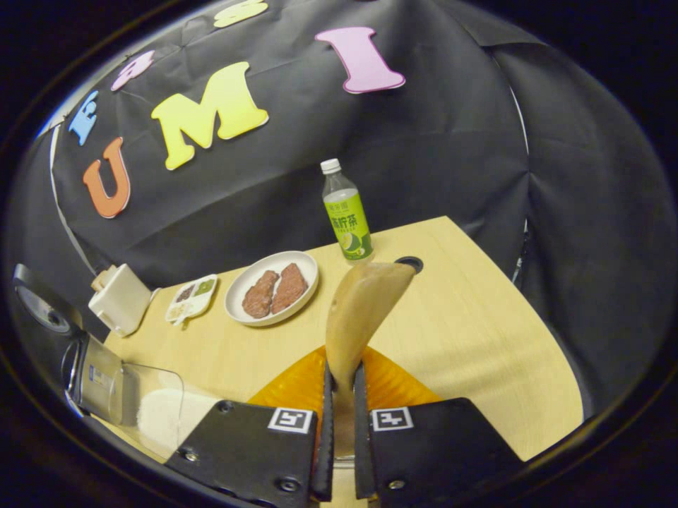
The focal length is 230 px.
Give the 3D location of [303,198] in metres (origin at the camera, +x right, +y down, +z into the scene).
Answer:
(-0.098, -0.174, 0.603)

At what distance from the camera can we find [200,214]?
0.592m

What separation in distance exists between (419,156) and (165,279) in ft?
3.243

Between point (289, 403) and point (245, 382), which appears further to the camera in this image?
point (245, 382)

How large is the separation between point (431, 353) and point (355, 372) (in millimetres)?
169

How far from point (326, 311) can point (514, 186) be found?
2.314 feet

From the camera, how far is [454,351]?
21.6 centimetres

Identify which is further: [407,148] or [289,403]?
[407,148]

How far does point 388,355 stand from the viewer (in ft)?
0.801

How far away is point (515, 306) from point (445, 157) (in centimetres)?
49.6

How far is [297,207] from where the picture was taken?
0.615 m

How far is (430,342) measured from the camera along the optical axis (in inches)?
9.40

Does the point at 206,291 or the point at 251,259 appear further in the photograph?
the point at 251,259

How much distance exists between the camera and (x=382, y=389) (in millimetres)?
88

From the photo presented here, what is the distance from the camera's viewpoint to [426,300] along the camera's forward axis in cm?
29.9

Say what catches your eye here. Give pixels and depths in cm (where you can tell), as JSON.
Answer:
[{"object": "wooden spoon", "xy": [359, 310]}, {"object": "tabletop", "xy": [471, 331], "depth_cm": 22.9}, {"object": "green bottle", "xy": [345, 212], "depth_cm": 35.6}]

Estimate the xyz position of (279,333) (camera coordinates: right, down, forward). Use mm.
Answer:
(-96, 144, 332)

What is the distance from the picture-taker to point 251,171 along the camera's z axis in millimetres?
548
